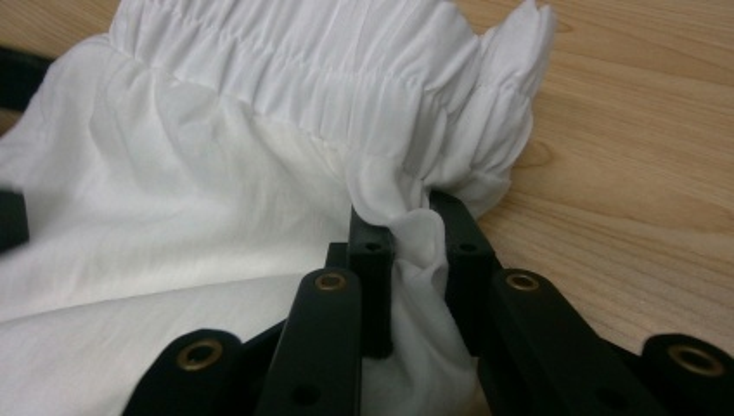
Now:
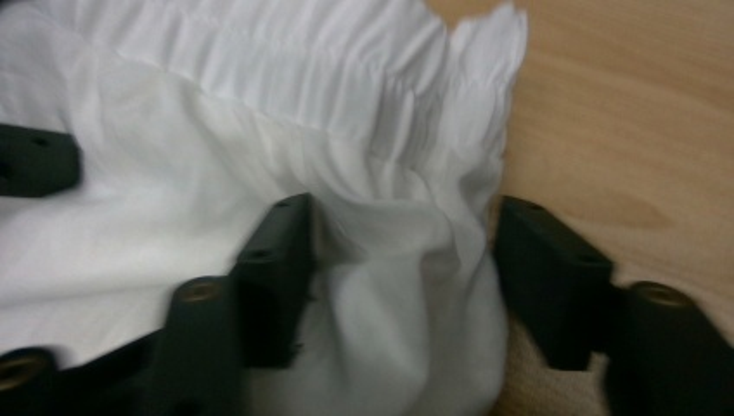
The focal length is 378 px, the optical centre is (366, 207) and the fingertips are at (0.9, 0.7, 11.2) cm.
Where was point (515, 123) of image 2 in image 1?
[565, 128]
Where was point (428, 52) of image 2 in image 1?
[465, 68]
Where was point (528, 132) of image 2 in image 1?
[580, 137]
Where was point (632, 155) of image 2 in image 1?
[698, 158]
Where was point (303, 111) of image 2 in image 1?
[351, 133]
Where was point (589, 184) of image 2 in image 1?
[650, 189]
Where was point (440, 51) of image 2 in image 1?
[475, 65]
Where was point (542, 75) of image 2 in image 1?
[593, 81]
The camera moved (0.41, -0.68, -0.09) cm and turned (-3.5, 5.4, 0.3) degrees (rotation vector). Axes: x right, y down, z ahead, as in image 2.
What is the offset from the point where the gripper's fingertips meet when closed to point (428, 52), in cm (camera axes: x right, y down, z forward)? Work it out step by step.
In image 1: (465, 68)
Lens distortion: small
With the camera's turn undone = (465, 68) rotated by (3.5, -5.4, -0.3) degrees = (429, 44)
Disparity in y = 44 - 52 = -8 px, too small to triangulate
Estimated depth ~ 12.8 cm
Right of the camera = (x - centre x) * depth / focal length = (428 - 366) * 12.8 / 378 = 2.1 cm
Down from the camera = (y - centre y) * depth / focal length = (52 - 207) * 12.8 / 378 = -5.2 cm
Offset = (right, down, depth) - fingertips = (2.1, -5.2, 12.8) - (0.9, 0.7, 11.2) = (1.2, -5.9, 1.6) cm
Between the fingers? no
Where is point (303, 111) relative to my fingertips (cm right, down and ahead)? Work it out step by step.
In image 1: (351, 133)
Lens distortion: small
With the camera's turn undone = (351, 133) rotated by (3.5, -5.4, -0.3) degrees = (314, 108)
Disparity in x = 314 - 303 = 11 px
Pixels from centre = 314 - 366 = -52 px
Depth = (focal length * move right - pixels from centre * move ahead) / disparity = (378 * 0.41 - (-52) * (-0.09)) / 11 = (154.98 - 4.68) / 11 = 150.3 / 11 = 13.7 cm
Right of the camera = (x - centre x) * depth / focal length = (303 - 366) * 13.7 / 378 = -2.3 cm
Down from the camera = (y - centre y) * depth / focal length = (111 - 207) * 13.7 / 378 = -3.5 cm
Offset = (right, down, depth) - fingertips = (-2.3, -3.5, 13.7) - (0.9, 0.7, 11.2) = (-3.2, -4.2, 2.5) cm
Between the fingers? no
